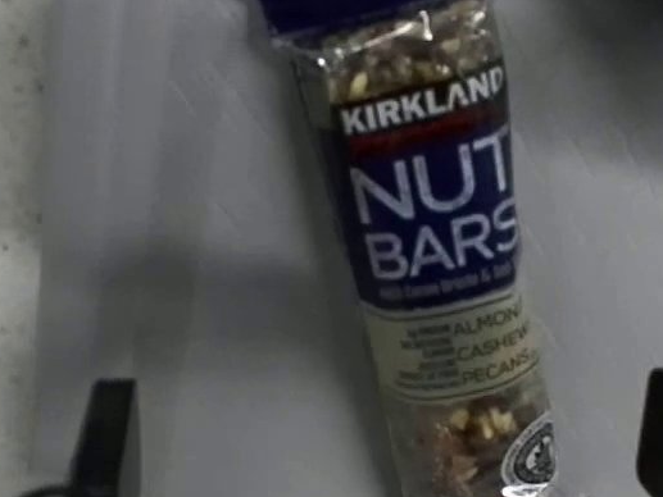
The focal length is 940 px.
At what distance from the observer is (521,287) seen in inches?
7.82

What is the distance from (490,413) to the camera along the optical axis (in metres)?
0.205

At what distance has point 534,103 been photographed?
0.646 ft

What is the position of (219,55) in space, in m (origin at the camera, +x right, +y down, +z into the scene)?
(-0.022, -0.037, 0.181)

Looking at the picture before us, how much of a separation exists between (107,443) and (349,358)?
93 mm

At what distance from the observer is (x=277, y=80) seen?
7.30 inches

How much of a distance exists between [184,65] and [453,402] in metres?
0.090

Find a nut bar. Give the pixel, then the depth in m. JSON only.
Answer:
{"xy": [439, 252], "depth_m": 0.186}

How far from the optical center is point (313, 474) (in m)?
0.229

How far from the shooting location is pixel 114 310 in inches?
7.83

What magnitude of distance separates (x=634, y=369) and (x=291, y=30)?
120 millimetres

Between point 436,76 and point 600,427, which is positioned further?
point 600,427

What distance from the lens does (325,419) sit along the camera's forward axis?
0.222 metres

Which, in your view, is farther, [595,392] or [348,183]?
[595,392]

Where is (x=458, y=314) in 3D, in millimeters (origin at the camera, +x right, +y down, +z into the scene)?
(25, 13, 192)

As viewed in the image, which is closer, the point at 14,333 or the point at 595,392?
the point at 14,333

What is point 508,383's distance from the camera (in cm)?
20.3
